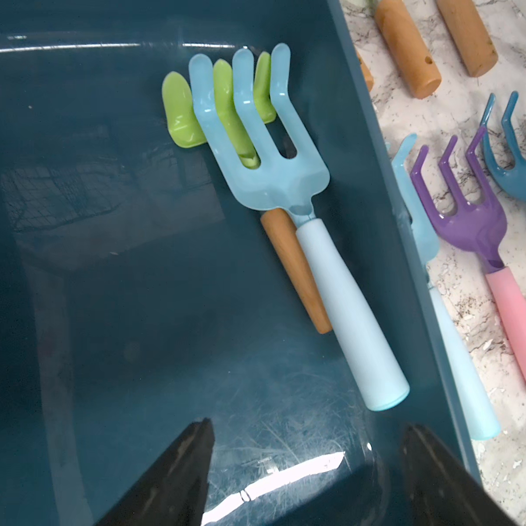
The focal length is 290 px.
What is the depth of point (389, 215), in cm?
15.3
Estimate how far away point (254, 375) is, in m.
0.184
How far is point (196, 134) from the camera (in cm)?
18.5
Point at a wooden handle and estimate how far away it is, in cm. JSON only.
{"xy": [278, 225], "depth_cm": 18.3}
